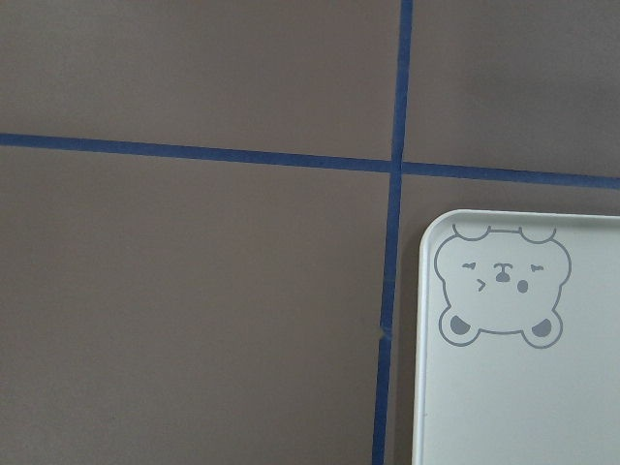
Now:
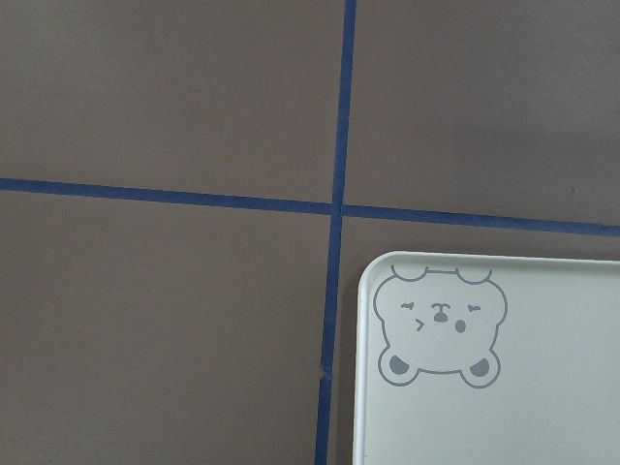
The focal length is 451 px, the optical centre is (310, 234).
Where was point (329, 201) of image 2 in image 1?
[388, 158]
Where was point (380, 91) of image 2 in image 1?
[441, 42]
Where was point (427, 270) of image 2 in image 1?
[490, 229]
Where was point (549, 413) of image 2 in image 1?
[612, 373]
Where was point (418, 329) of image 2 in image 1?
[479, 290]
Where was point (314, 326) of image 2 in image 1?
[373, 287]
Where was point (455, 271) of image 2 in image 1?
[518, 230]
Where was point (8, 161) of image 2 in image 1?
[58, 119]
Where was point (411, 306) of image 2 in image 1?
[472, 266]
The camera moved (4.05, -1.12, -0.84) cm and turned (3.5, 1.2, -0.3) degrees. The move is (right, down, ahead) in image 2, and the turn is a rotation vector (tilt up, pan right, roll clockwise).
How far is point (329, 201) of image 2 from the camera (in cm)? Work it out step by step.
Match in image 1: (388, 158)
Lens distortion: small
Corrected for the turn = (388, 158) rotated by (-3.5, -1.2, 0.3) degrees = (378, 187)
Parallax in x = 378 − 329 = 49 px
Pixels from centre = 378 − 310 = 68 px
Depth = (focal length × move right − pixels from centre × move ahead) / parallax = (451 × 4.05 − 68 × (-0.84)) / 49 = (1826.55 − (-57.12)) / 49 = 1883.67 / 49 = 38.4 cm
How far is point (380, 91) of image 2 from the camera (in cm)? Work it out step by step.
Match in image 1: (441, 42)
Lens distortion: small
Corrected for the turn = (441, 42) rotated by (-3.5, -1.2, 0.3) degrees = (429, 75)
Parallax in x = 429 − 380 = 49 px
Pixels from centre = 429 − 310 = 119 px
Depth = (focal length × move right − pixels from centre × move ahead) / parallax = (451 × 4.05 − 119 × (-0.84)) / 49 = (1826.55 − (-99.96)) / 49 = 1926.51 / 49 = 39.3 cm
